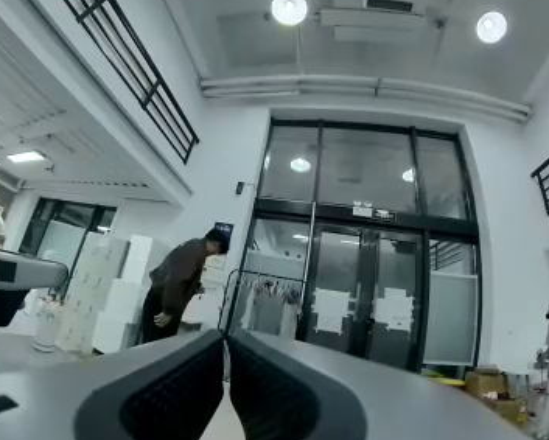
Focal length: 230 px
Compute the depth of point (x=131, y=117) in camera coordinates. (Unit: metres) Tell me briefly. Depth: 2.02 metres.
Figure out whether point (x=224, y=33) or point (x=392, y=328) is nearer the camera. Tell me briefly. Point (x=392, y=328) is in front.
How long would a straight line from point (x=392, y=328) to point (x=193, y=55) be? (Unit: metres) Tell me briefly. The distance is about 4.85 metres.
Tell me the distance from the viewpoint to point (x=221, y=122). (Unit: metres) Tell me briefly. 3.80 metres.
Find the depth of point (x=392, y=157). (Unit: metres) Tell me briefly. It's roughly 3.50 metres from the lens.
